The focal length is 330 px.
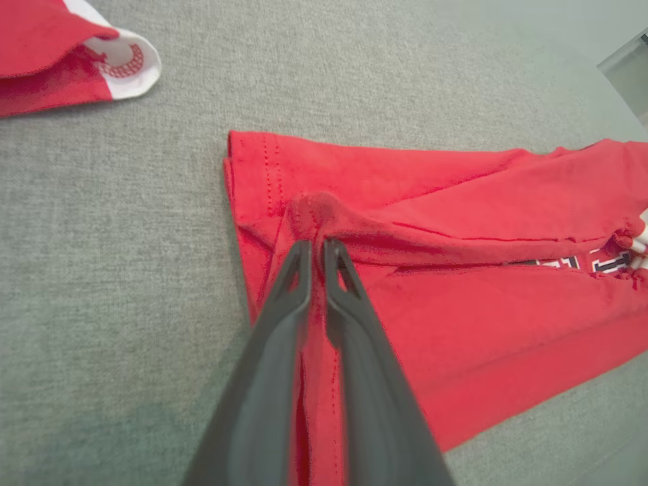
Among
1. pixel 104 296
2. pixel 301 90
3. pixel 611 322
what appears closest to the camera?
pixel 104 296

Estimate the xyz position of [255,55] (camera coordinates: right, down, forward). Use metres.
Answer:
(-0.034, -0.092, 0.158)

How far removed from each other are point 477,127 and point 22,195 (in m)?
0.243

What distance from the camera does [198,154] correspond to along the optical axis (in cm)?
12.7

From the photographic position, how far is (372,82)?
0.626ft

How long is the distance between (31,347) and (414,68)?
0.239 meters

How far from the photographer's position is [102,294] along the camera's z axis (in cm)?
9.9

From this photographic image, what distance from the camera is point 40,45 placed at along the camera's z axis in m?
0.093

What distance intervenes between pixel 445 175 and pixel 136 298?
163 mm

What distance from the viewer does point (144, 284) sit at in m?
0.105

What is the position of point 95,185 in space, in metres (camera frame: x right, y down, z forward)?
(-0.077, -0.019, 0.107)

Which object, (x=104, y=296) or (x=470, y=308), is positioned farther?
(x=470, y=308)

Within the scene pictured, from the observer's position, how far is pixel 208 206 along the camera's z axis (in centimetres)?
12.3

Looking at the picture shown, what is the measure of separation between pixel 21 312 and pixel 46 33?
8.7 cm

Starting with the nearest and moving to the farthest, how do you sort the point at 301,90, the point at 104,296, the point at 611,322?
the point at 104,296
the point at 301,90
the point at 611,322

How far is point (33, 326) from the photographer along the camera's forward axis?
0.293 ft

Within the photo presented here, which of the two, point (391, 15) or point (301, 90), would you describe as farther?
point (391, 15)

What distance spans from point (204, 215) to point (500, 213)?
6.45 inches

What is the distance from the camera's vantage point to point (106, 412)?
93mm

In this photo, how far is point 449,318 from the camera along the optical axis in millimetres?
160

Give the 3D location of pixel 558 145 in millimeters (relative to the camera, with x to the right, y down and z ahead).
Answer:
(192, -80, 274)

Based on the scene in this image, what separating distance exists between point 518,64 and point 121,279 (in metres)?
0.363
